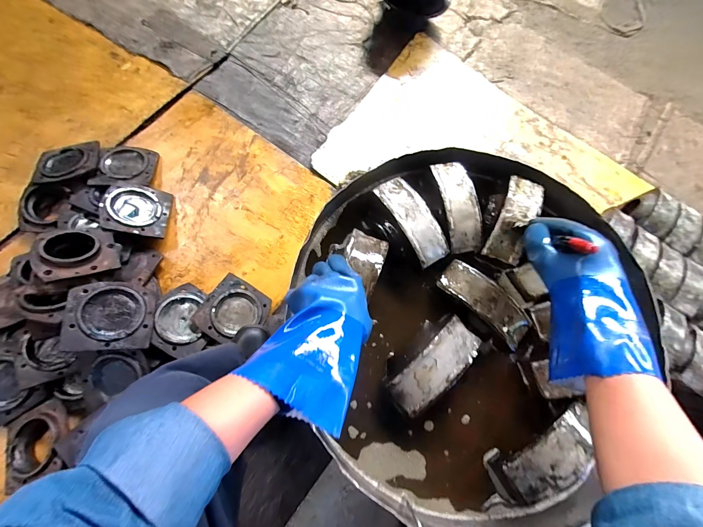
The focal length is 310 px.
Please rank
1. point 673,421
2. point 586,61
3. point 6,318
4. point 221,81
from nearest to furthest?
point 673,421 → point 6,318 → point 221,81 → point 586,61

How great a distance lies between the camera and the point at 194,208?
38.08 inches

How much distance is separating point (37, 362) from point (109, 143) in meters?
0.715

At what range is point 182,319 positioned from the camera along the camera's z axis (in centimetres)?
80.7

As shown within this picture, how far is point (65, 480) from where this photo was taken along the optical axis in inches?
9.12

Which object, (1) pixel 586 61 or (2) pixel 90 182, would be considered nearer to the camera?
(2) pixel 90 182

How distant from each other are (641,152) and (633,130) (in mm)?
96

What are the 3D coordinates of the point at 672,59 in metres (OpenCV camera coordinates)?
(1.323, -0.843, 1.294)

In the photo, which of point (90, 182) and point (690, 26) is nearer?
point (90, 182)

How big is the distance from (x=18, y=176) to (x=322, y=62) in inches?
50.21

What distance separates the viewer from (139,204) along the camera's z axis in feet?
3.013

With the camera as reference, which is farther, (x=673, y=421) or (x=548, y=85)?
(x=548, y=85)

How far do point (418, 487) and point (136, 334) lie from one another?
69.9cm

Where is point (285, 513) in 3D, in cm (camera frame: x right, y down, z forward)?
(-14.9, 56.9, 71.5)

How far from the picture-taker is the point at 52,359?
795mm

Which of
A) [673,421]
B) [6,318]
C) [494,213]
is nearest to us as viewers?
[673,421]

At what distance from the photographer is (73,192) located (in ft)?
3.329

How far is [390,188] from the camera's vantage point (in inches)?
20.61

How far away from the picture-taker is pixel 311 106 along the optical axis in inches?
42.87

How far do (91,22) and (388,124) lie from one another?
1268 millimetres

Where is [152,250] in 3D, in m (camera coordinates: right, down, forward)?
(-0.580, -0.037, 0.914)

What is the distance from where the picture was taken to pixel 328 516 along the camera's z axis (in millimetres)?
710

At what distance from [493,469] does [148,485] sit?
0.457 m
